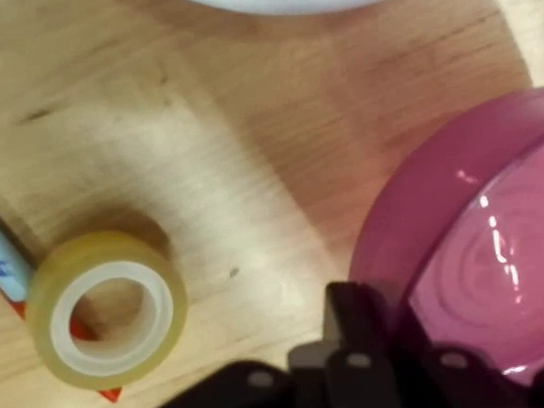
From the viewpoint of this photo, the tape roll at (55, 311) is 186 millimeters away.
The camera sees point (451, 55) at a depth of 200 millimeters.
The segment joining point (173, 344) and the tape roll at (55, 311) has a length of 38 millimeters.
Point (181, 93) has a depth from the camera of 187 millimeters.
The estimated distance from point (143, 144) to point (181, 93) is 18 millimeters.
